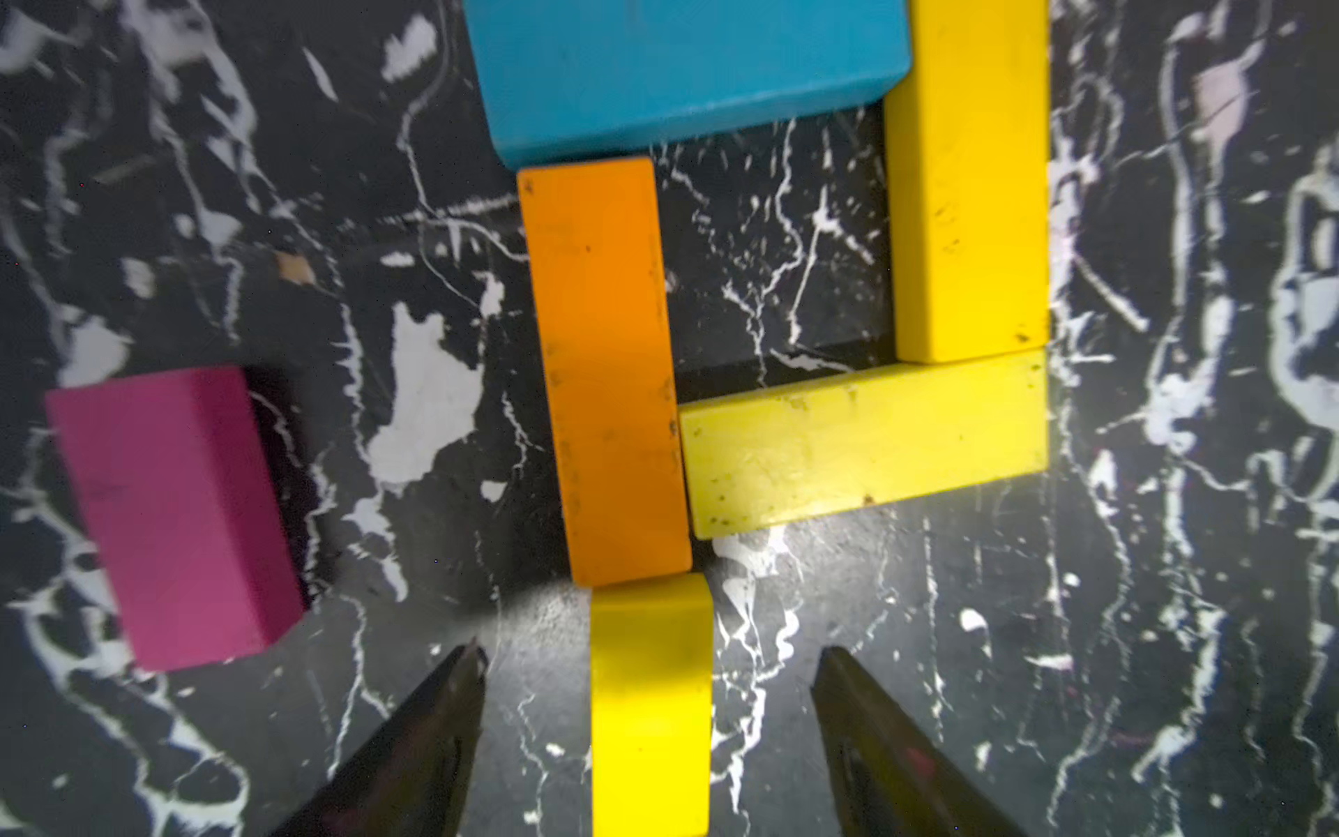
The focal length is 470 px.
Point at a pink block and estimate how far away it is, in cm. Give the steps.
Pixel: (160, 443)
Opposite edges: (140, 376), (214, 660)
Apparent size = sqrt((214 - 140)^2 + (660 - 376)^2) = 293 px
Actual size ≈ 6.0 cm
Depth = focal length * actual size / apparent size = 470 * 6.0 / 293 = 9.6 cm
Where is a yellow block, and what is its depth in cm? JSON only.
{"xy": [969, 109], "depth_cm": 10.0}
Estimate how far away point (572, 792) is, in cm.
13.1
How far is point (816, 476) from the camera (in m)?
0.11
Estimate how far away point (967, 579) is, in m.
0.13
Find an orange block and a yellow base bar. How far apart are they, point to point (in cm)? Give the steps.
Orange block: at (588, 207), depth ≈ 9.7 cm
Yellow base bar: at (811, 448), depth ≈ 10.8 cm
Gap across the image ≈ 6.9 cm
Depth gap = 10.8 - 9.7 = 1.1 cm
Distance = sqrt(gap across the image^2 + depth gap^2) = sqrt(6.9^2 + 1.1^2) = 7.0 cm
